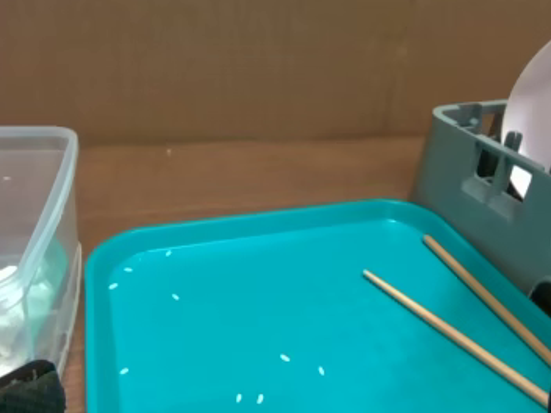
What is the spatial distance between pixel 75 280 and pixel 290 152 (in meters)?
0.31

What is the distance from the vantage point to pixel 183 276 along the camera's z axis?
38.9 cm

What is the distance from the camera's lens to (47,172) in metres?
0.36

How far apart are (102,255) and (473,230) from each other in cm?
30.1

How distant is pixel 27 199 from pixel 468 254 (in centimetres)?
34.4

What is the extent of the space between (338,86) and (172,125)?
0.670ft

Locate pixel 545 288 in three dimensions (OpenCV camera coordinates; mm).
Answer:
(203, 62, 367)

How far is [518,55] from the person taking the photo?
64.4 centimetres

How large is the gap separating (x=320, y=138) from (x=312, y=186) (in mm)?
133

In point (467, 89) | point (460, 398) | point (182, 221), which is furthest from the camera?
point (467, 89)

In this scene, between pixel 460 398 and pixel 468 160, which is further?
pixel 468 160

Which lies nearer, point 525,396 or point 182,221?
point 525,396

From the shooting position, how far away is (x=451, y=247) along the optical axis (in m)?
0.43

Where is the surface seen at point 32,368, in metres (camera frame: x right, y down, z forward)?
(-0.042, 0.028, 0.091)

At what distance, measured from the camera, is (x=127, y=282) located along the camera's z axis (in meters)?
0.38

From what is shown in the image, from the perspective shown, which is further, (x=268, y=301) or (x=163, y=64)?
(x=163, y=64)

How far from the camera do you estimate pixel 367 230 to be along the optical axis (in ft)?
1.50

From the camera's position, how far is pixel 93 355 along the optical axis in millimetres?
305

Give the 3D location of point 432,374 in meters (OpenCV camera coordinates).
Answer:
(0.100, 0.107, 0.315)

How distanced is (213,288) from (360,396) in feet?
0.44

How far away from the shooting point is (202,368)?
12.30 inches

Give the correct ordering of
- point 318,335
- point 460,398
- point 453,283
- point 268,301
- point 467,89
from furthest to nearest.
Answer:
point 467,89 → point 453,283 → point 268,301 → point 318,335 → point 460,398

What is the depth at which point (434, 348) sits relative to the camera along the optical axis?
0.34m
